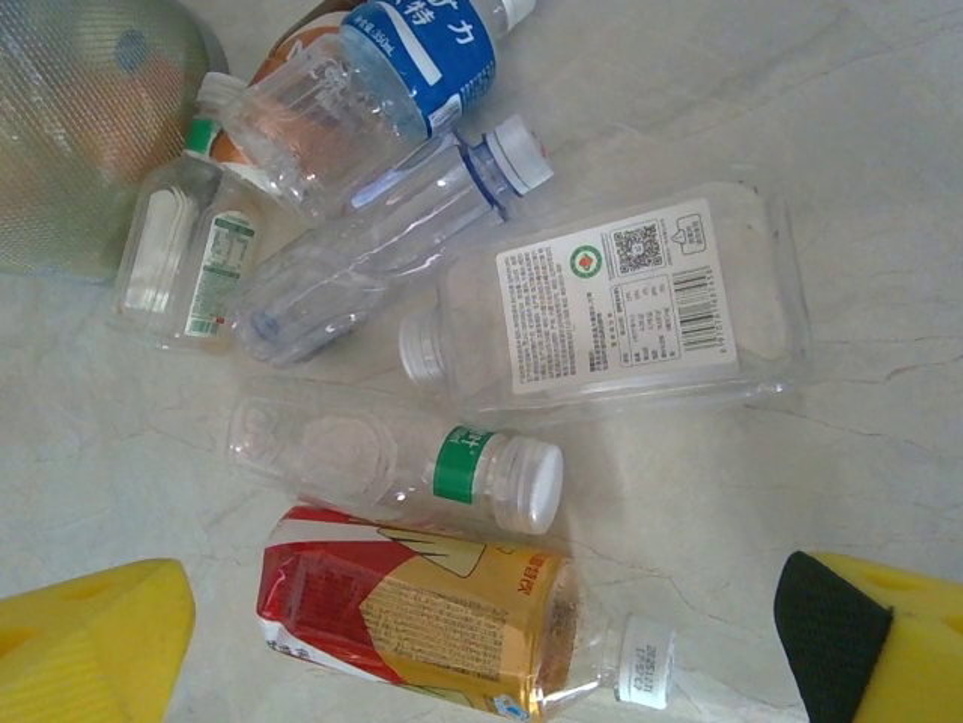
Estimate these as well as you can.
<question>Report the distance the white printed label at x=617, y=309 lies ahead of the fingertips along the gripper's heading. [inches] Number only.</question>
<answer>5.6</answer>
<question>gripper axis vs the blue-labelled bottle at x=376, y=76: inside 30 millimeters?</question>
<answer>No.</answer>
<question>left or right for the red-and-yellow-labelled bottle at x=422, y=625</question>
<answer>left</answer>
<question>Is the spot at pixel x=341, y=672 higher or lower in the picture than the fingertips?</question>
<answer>Lower.</answer>
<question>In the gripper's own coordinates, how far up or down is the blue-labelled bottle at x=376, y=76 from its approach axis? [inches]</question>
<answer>up by 2.8</answer>
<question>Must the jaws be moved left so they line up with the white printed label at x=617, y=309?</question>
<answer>No.</answer>
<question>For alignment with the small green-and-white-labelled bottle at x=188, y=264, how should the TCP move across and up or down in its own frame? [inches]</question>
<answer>left by 6.8 and down by 1.1</answer>
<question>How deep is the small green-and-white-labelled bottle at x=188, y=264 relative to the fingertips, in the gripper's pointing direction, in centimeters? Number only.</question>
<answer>27.0</answer>
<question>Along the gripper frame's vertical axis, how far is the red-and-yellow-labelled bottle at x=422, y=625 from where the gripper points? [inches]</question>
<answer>down by 4.9</answer>
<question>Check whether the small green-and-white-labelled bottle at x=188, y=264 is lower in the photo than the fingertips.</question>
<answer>No.</answer>
